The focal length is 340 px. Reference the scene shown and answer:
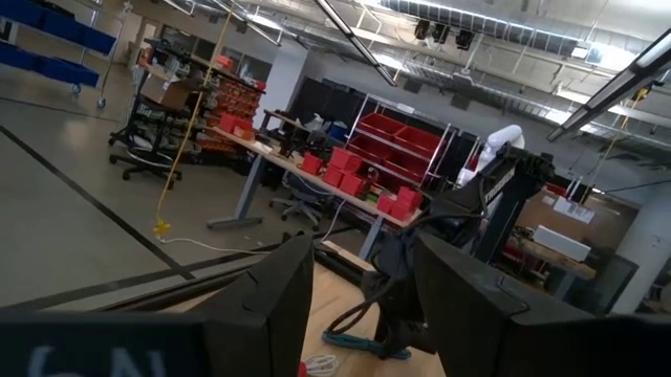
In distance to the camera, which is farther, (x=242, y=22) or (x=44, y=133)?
(x=242, y=22)

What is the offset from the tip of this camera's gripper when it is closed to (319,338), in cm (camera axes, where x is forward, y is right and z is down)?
(44.2, -4.1, 22.1)

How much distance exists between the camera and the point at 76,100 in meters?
4.948

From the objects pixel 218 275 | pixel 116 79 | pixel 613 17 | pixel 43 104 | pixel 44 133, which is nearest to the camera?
pixel 218 275

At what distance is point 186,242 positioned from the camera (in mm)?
2574

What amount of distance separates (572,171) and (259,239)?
12.795 ft

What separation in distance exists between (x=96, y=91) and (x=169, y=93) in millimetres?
2574

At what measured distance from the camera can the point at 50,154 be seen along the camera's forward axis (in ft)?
10.093

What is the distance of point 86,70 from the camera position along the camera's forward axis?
4.374 metres

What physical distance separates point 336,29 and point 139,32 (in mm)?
2940

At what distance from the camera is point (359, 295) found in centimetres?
76.6

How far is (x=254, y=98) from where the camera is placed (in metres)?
5.417

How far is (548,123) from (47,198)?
206.23 inches

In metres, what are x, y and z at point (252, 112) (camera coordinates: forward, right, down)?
(5.446, -1.378, -1.275)

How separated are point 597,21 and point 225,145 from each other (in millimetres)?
4687

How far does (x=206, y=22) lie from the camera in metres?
5.086

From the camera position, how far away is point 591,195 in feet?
13.719

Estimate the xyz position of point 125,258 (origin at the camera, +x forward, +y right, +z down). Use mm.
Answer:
(2076, -1312, 410)

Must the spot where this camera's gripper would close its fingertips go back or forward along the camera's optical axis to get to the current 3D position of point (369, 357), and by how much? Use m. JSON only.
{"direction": "forward", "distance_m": 0.451}

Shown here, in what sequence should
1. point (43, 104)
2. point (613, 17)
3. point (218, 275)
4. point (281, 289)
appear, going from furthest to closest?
point (43, 104)
point (613, 17)
point (218, 275)
point (281, 289)

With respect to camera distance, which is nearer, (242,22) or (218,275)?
(218,275)

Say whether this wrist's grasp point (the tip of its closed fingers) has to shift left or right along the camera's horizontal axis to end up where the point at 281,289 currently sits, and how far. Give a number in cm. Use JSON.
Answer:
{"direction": "left", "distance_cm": 2.1}

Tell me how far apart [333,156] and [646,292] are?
366.5cm

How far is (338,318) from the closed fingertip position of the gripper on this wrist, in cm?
51.7

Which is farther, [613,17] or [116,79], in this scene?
[116,79]

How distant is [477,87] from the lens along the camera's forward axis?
422.2 cm

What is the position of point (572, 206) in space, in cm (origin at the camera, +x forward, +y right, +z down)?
(218.6, 152.8, 9.8)
